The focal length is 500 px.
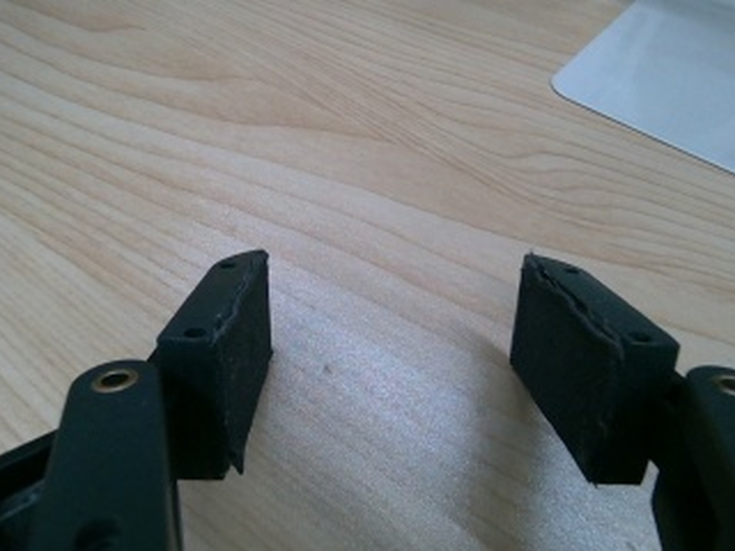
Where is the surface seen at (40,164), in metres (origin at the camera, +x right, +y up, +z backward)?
(-0.091, 0.031, -0.135)

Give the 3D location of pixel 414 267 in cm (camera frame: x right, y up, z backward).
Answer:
(1.2, 0.2, -12.4)

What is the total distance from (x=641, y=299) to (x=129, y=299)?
0.122 metres

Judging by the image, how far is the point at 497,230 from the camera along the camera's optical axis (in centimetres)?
13.3

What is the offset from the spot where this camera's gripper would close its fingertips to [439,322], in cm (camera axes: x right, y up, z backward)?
(1.1, -0.4, -0.2)

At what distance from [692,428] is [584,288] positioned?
0.026 meters

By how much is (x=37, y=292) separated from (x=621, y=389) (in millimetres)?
118

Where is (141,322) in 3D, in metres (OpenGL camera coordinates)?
(-0.050, -0.010, -0.109)

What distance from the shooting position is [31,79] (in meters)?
0.157

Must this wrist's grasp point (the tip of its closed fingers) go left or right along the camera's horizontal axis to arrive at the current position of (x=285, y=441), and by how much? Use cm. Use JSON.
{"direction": "left", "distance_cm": 2.1}

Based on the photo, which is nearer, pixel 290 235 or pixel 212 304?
pixel 212 304

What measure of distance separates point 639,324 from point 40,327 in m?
0.115

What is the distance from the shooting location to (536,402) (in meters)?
0.096

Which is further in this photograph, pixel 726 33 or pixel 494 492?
pixel 726 33

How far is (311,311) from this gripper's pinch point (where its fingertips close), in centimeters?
1.9

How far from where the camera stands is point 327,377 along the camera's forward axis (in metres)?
0.105

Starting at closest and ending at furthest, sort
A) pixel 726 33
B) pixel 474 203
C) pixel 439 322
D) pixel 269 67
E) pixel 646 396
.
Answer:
pixel 646 396
pixel 439 322
pixel 474 203
pixel 269 67
pixel 726 33

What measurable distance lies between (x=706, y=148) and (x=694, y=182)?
1.8 cm

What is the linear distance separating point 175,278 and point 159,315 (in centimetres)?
1.0

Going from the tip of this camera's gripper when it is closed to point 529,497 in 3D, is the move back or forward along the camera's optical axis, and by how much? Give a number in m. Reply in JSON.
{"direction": "back", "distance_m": 0.019}

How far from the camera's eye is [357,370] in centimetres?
10.6

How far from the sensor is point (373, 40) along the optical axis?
18.4cm

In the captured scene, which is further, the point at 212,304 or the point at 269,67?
the point at 269,67

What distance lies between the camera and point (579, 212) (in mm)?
139

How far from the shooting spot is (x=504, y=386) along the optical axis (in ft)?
0.350

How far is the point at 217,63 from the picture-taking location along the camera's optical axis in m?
0.169

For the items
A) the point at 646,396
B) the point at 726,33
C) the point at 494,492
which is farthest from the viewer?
the point at 726,33
